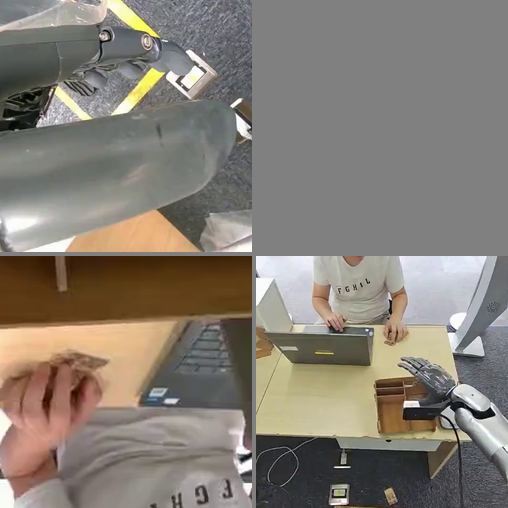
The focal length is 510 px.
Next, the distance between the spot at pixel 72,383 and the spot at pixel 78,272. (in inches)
14.5 inches
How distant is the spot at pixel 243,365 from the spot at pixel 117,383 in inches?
9.9 inches
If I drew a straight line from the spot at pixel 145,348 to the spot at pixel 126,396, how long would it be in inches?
5.1 inches
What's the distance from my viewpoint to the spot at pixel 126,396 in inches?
25.9 inches
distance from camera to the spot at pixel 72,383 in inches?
22.7 inches
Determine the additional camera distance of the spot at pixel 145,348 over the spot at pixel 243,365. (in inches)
6.2 inches
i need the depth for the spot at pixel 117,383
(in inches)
24.2 inches
